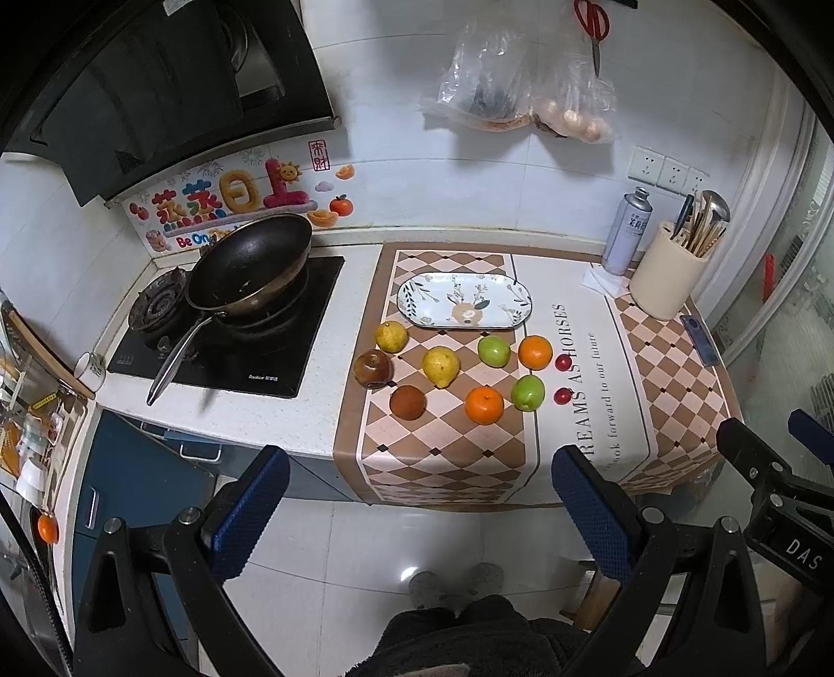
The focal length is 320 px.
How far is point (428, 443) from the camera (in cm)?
50.0
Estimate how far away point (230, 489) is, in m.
0.08
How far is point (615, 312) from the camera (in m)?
0.65
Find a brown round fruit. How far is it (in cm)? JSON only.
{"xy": [406, 403], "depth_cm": 50.1}
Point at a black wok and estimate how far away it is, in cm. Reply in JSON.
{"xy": [244, 271], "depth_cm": 68.5}
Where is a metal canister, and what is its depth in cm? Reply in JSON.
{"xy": [635, 210], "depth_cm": 56.3}
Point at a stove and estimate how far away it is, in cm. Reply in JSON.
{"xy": [259, 355], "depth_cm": 61.3}
